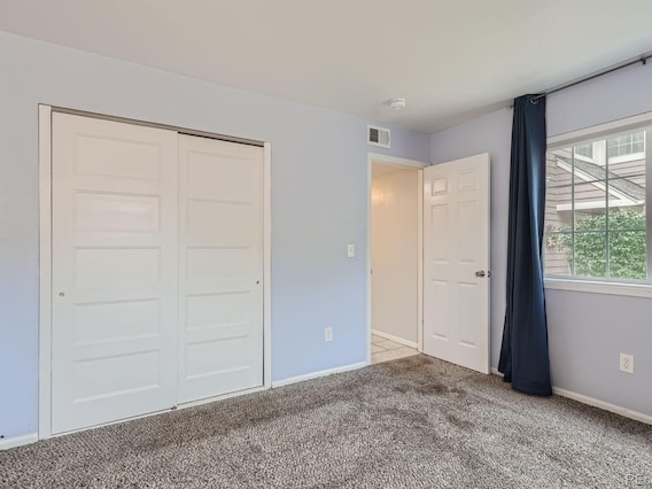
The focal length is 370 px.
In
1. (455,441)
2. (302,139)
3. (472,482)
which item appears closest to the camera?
(472,482)

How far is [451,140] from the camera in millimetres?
3755

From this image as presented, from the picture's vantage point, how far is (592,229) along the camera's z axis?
2.76 meters

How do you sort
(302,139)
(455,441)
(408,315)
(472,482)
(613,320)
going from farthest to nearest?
(408,315)
(302,139)
(613,320)
(455,441)
(472,482)

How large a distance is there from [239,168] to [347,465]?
7.11 ft

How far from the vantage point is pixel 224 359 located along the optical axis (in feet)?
9.36

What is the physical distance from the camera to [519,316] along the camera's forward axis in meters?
2.98

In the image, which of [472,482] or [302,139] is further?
[302,139]

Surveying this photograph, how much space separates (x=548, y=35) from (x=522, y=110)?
96 centimetres

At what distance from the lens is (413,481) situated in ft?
5.87

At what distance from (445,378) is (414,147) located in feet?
7.54

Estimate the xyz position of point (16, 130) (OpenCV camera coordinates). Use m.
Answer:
(-1.80, -0.66, 2.16)

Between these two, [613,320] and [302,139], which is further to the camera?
[302,139]

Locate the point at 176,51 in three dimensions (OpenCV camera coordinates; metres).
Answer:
(-0.94, -1.21, 2.32)

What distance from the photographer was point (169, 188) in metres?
2.61

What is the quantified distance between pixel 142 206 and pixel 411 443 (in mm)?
2281

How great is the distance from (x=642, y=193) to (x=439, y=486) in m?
2.34

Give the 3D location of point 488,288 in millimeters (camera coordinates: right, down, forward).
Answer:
(1469, 399, 3297)

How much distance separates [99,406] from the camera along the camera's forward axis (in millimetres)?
2385

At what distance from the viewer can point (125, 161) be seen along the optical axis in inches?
97.2

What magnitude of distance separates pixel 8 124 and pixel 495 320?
385 cm

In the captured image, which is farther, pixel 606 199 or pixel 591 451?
pixel 606 199

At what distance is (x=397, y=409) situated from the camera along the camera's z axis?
2.58 metres
